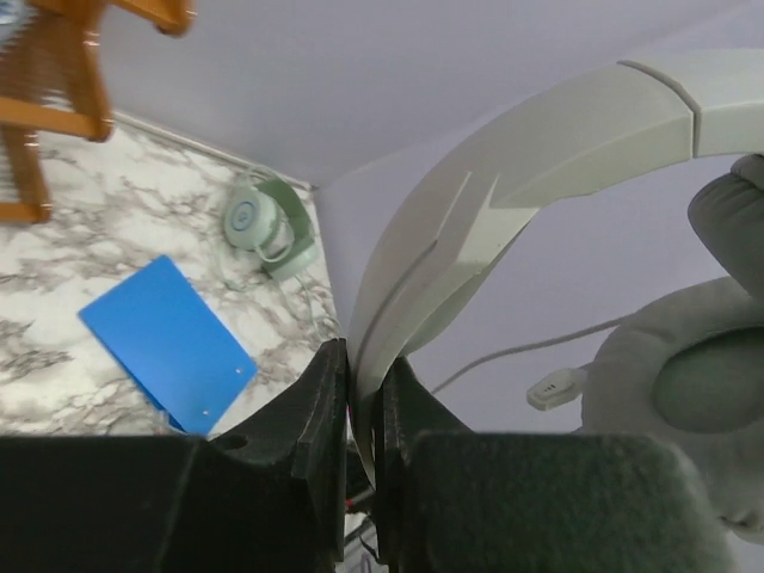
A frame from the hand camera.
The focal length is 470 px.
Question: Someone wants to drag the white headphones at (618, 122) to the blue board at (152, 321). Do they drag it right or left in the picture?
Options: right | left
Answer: left

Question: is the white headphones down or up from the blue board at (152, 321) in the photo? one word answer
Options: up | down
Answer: up

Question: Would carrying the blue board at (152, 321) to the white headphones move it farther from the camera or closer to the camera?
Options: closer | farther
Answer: closer

